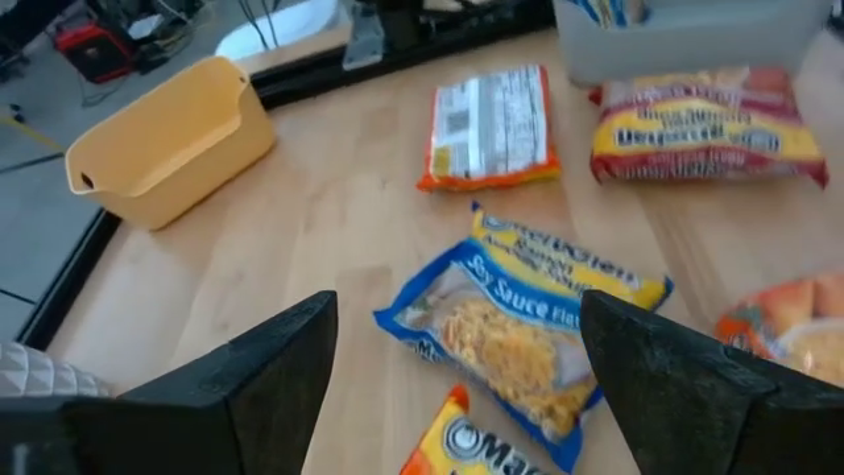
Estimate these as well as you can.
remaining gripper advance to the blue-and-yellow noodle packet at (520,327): 95 millimeters
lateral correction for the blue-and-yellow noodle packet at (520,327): right
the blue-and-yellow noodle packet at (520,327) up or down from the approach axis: down
